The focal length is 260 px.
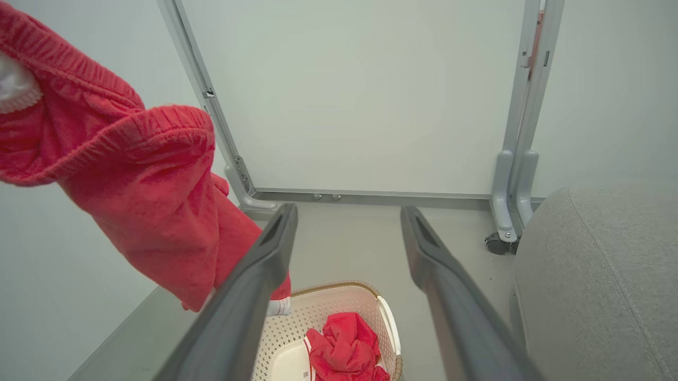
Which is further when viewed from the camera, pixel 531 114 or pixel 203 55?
pixel 203 55

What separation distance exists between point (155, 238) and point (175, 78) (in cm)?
76.7

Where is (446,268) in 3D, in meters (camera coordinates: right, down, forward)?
(0.032, 0.024, 0.078)

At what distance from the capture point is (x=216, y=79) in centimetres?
90.1

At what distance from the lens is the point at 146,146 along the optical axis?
14.3 cm

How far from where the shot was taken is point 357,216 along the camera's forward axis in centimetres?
98.3

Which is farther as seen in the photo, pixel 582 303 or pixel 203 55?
pixel 203 55

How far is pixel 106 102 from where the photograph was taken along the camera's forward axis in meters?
0.136

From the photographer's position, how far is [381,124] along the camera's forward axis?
0.821 meters

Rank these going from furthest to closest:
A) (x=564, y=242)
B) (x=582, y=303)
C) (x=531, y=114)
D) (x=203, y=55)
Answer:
(x=203, y=55) → (x=531, y=114) → (x=564, y=242) → (x=582, y=303)

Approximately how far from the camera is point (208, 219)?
195 mm

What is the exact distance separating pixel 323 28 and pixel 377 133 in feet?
1.120

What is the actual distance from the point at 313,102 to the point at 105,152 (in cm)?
75.8

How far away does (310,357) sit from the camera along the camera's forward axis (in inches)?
20.66

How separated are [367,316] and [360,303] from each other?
0.040 m

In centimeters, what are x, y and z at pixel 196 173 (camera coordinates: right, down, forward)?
(-9.5, -1.1, 17.3)

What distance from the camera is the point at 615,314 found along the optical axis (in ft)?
0.857

